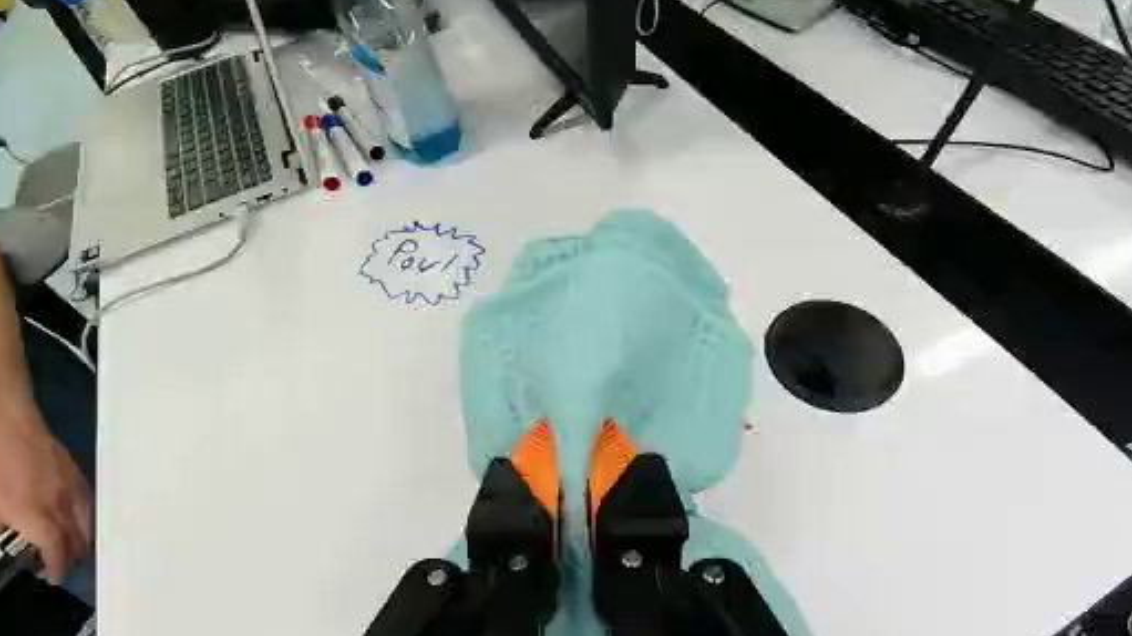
[request] Find the true width of the black round disc.
[reply] About 9.0cm, judging by the image.
[request] Which of these is closer to the viewer: the green towel or the open laptop?
[reply] Going with the green towel.
[request] Range to the black round disc?
[reply] Its depth is about 36.3cm.
[request] How far away does the spray bottle sit from the point where this was shot?
[reply] It's roughly 43.4cm from the lens.
